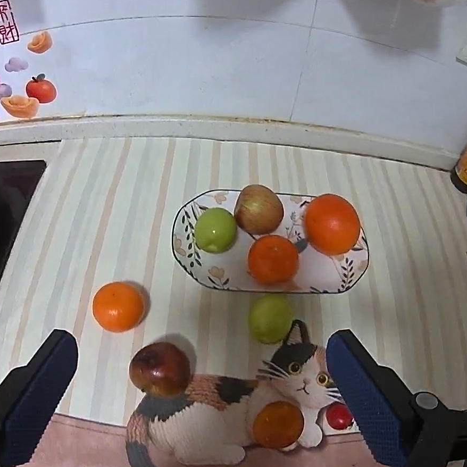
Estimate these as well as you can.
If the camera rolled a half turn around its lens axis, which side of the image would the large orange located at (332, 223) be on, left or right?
left

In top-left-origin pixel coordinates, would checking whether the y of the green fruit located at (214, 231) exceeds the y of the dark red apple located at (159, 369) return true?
no

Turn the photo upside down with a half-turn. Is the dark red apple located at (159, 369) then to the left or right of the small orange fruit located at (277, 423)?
right

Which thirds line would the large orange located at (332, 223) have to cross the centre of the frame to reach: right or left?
left

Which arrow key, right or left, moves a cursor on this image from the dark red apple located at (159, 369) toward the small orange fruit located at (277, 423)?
right

